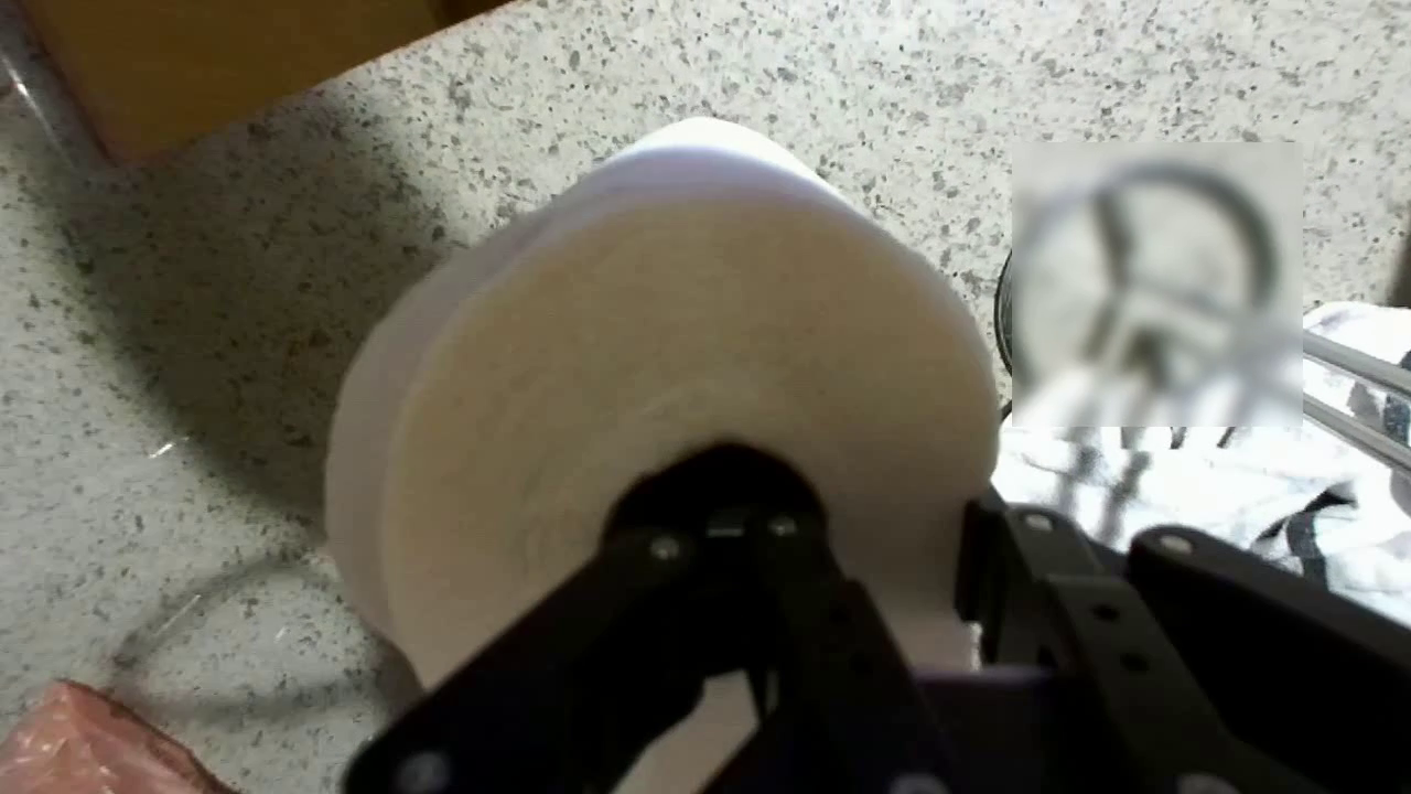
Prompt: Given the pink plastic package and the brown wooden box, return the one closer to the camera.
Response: The brown wooden box

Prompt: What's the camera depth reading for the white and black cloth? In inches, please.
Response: 15.8 in

